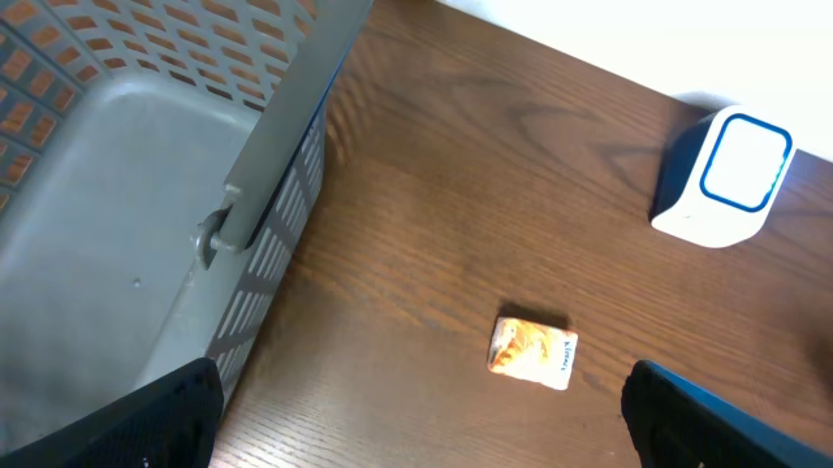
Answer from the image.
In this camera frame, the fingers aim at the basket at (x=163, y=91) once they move up.
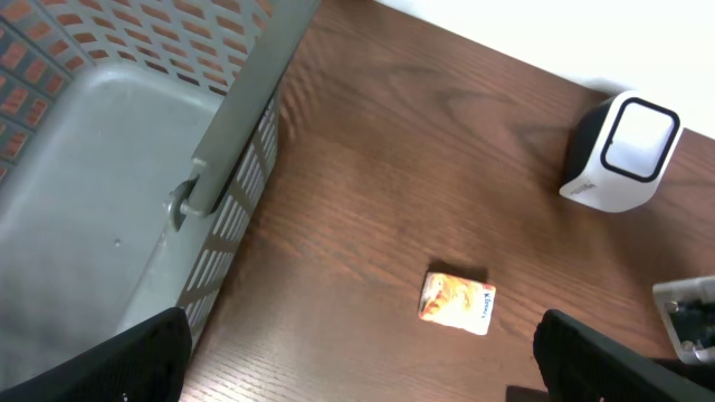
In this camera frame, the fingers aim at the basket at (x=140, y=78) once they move up.
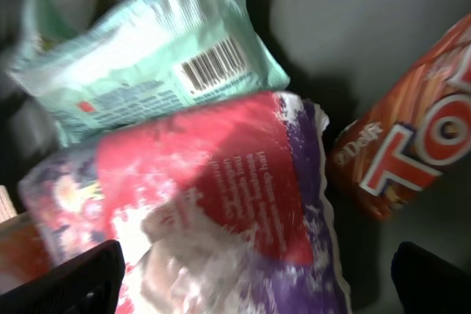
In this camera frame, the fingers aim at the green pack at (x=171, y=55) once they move up.
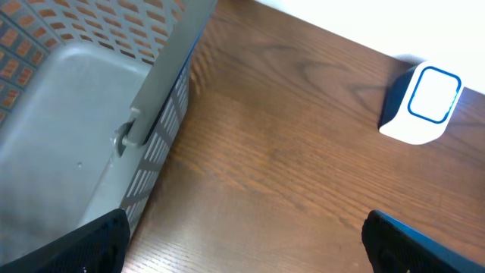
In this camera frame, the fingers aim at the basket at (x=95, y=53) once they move up.
